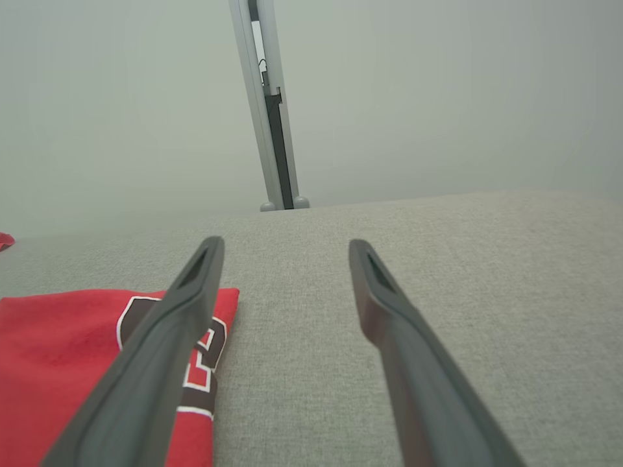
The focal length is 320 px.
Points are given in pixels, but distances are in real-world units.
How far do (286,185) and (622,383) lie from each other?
0.692 m

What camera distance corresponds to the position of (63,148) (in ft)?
2.345

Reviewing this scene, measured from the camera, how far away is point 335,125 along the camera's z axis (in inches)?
27.99

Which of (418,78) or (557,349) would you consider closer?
(557,349)

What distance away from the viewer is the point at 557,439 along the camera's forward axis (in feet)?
0.505

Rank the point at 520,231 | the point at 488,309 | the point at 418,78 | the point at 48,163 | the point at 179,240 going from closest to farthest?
the point at 488,309
the point at 520,231
the point at 179,240
the point at 418,78
the point at 48,163

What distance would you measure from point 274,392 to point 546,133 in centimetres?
80.1

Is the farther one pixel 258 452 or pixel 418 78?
pixel 418 78

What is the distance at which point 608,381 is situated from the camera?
0.177 metres

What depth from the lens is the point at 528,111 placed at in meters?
0.684

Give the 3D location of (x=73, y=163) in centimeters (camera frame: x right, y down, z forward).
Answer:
(-58.6, -17.4, 73.2)

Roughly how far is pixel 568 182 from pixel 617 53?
261 mm

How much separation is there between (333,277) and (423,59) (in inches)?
22.28

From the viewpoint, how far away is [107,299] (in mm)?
212

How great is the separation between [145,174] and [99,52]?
0.861 feet

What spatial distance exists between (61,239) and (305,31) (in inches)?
22.87

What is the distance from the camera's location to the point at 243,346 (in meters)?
0.223

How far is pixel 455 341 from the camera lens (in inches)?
8.30

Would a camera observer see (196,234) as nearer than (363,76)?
Yes

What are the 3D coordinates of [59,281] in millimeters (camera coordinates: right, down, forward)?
(-290, 54, 331)

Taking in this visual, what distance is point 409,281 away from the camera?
268 mm

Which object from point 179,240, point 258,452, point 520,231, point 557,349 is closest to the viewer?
point 258,452

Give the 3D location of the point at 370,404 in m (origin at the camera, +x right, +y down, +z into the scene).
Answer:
(0.035, 0.100, 0.178)
